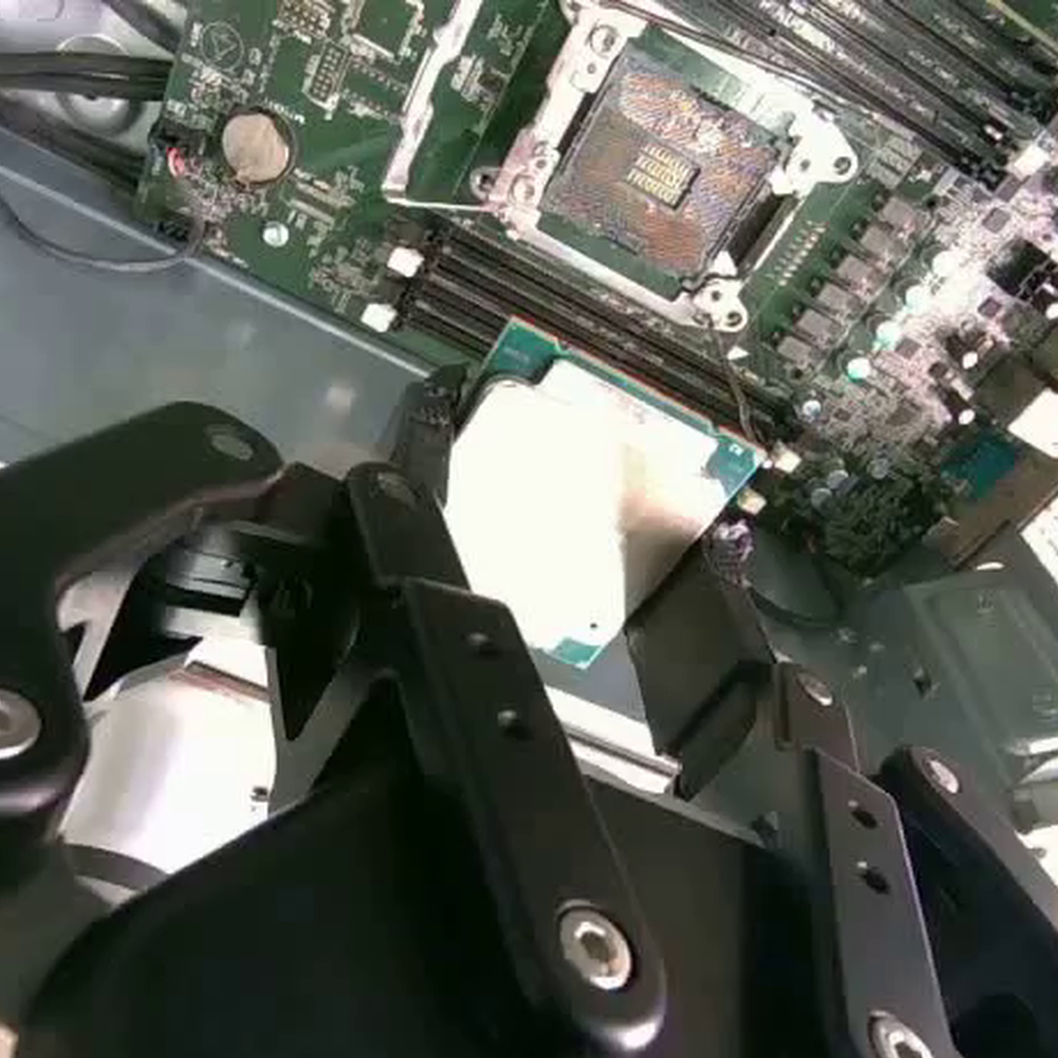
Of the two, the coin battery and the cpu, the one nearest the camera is the cpu.
